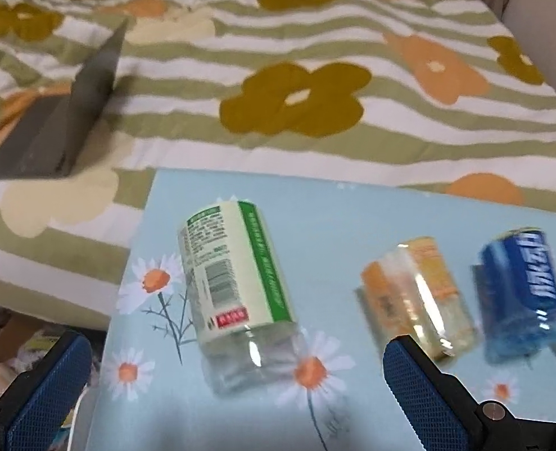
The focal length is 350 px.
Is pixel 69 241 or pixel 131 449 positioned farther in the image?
pixel 69 241

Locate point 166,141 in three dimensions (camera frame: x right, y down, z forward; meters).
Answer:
(-0.192, -0.148, 0.569)

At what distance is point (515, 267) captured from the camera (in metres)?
0.210

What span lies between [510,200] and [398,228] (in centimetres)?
32.4

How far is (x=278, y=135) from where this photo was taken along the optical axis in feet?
1.896

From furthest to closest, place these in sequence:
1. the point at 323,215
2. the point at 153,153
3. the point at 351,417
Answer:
the point at 153,153, the point at 323,215, the point at 351,417

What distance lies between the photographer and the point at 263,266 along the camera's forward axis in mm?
197

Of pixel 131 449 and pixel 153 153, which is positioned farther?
pixel 153 153

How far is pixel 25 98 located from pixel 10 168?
0.265 meters

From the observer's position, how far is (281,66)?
703mm

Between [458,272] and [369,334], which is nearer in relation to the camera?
[369,334]

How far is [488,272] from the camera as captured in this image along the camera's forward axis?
0.774 feet

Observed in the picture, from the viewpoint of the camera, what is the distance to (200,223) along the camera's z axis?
208 millimetres

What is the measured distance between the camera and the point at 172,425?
0.635ft

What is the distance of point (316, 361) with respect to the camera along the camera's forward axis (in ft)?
0.733

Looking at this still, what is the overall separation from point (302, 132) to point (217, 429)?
0.488 meters

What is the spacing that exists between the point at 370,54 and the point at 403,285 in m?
0.641

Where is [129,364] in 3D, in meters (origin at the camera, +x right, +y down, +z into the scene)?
(-0.103, 0.098, 0.212)

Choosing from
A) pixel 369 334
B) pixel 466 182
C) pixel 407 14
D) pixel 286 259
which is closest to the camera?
pixel 369 334

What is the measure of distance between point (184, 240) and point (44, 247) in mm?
440

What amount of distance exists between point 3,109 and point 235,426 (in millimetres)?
855

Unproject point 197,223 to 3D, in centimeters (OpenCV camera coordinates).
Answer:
(-5.0, -0.2, 20.9)

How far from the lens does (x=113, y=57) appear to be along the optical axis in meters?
0.576
